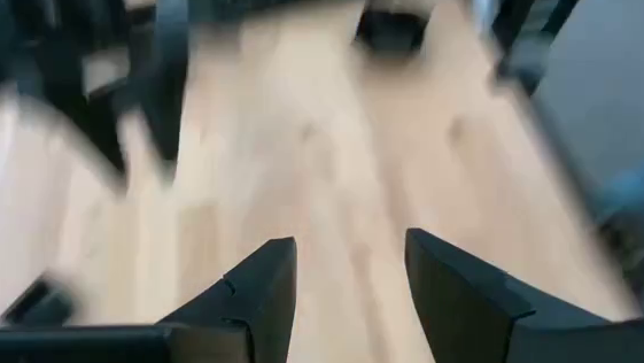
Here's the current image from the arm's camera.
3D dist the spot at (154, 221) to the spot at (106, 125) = 7.8in
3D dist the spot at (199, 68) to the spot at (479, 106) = 14.6in
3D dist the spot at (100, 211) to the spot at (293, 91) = 10.8in
